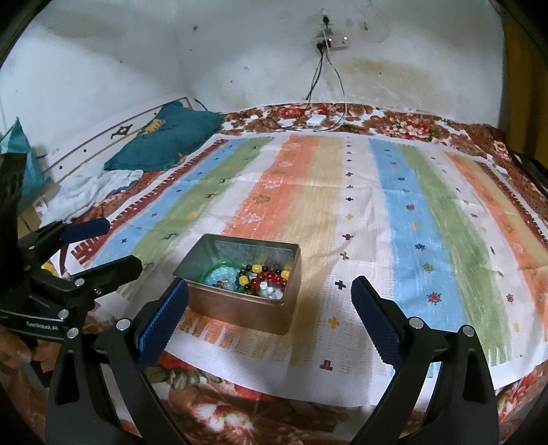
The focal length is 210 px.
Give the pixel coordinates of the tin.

240,308

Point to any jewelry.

253,277

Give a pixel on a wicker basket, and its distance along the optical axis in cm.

I don't see the wicker basket anywhere in the frame.

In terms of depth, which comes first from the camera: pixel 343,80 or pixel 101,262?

The nearer one is pixel 101,262.

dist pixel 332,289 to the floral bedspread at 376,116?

Straight line: 96cm.

